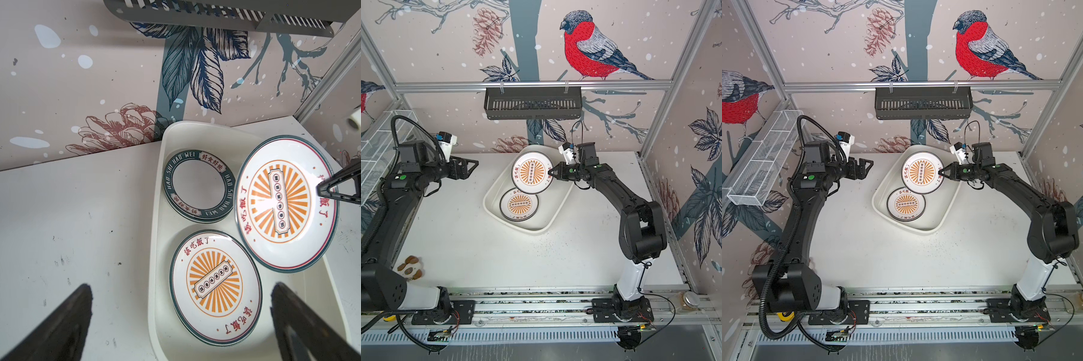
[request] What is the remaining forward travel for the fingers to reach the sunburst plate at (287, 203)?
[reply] 19.0 cm.
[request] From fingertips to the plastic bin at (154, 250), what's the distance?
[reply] 23.1 cm.
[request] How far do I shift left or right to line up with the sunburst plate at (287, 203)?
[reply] Right: 16.1 cm.
